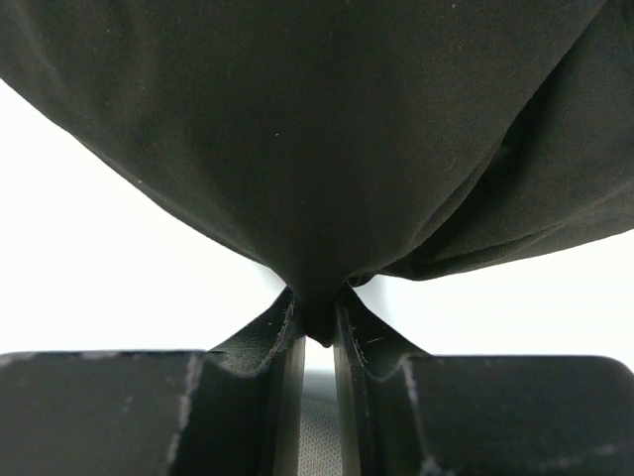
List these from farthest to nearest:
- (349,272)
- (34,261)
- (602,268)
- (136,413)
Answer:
1. (34,261)
2. (602,268)
3. (349,272)
4. (136,413)

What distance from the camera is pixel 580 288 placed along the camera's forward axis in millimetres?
143

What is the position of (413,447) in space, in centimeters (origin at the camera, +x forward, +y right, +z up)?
(3.5, 0.8, -1.9)

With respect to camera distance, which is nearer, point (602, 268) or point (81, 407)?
point (81, 407)

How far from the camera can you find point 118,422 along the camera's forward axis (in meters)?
0.031

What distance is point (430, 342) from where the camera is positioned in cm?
15.7

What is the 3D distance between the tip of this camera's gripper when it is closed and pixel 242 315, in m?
0.036

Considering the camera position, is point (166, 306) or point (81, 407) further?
point (166, 306)

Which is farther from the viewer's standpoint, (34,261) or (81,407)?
(34,261)

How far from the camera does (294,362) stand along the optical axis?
93 mm

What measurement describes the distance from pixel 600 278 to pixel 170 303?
167 millimetres

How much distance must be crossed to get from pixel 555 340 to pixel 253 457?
138mm

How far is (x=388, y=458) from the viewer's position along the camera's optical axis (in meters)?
0.047

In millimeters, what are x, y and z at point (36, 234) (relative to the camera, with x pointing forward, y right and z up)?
(155, -115, 2)

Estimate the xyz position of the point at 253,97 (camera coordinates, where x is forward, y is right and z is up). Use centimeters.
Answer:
(8.8, -1.6, 3.3)

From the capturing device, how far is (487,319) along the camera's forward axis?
151mm

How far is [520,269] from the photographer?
0.142 meters

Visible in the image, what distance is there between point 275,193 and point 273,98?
23 mm

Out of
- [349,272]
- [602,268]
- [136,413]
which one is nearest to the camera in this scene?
[136,413]

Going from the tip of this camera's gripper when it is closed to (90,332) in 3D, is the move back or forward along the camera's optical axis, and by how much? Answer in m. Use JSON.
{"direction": "forward", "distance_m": 0.021}

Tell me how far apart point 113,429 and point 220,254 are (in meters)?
0.122

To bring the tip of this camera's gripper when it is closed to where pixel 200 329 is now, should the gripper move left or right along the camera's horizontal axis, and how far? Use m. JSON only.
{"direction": "left", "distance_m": 0.050}

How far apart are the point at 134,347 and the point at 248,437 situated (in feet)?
0.451

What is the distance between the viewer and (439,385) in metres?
0.033

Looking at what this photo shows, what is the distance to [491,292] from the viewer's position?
146 mm

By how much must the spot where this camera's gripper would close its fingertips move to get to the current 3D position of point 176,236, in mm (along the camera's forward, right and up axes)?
(0, -55, 18)

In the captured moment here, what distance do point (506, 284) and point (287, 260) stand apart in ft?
0.288
